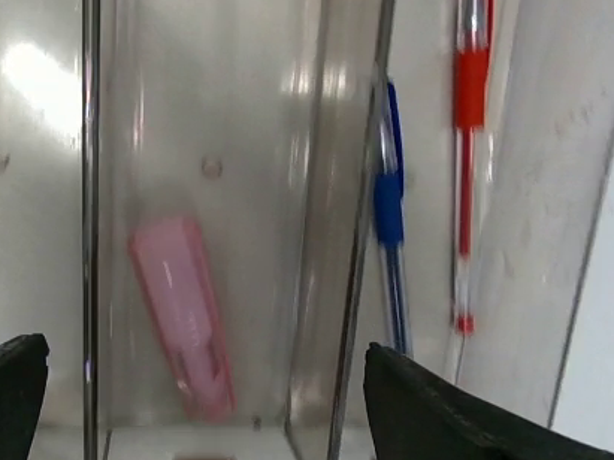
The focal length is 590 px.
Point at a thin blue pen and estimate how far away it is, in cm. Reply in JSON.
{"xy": [389, 208], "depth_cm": 22.8}
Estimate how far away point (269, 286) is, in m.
0.24
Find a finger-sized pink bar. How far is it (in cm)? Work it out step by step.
Location: (181, 315)
Edge pixels: (161, 219), (204, 417)
Size in the image = sqrt((204 - 161)^2 + (417 - 219)^2) = 203 px
Physical size: about 8.4 cm
Distance = focal length * physical size / size in the image = 590 * 8.4 / 203 = 24.4 cm
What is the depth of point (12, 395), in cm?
12.8
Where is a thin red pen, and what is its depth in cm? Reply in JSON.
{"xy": [471, 103], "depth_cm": 22.3}
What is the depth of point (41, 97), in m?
0.21
